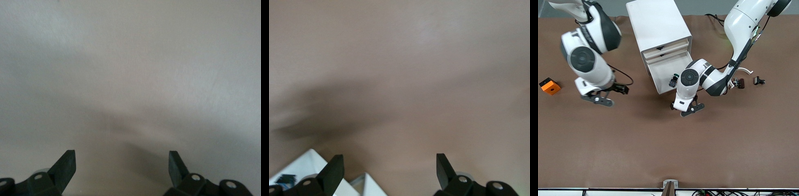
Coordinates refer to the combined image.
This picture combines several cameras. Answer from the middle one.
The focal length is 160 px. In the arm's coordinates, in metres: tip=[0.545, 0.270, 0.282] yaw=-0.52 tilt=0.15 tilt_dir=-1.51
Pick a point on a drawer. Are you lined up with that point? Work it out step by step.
Drawer: at (305, 167)
Spot straight below the gripper: (386, 96)
Error right in the image ≈ -0.232 m
Error up in the image ≈ -0.189 m
Image right, in the arm's axes = (cos(yaw), sin(yaw)) = (cos(-0.52), sin(-0.52)) = (0.868, -0.497)
Image up, in the arm's axes = (-sin(yaw), cos(yaw)) = (0.497, 0.868)
Move = error right · image right + error up · image up = -0.232 · (0.868, -0.497) + (-0.189) · (0.497, 0.868) = (-0.295, -0.049) m
Goal = tip + move = (0.545, 0.270) + (-0.295, -0.049) = (0.250, 0.221) m
Length of the move = √((-0.295)² + (-0.049)²) = 0.299 m
Lined up (within 0.02 m)? 0.299 ≥ 0.02, so no
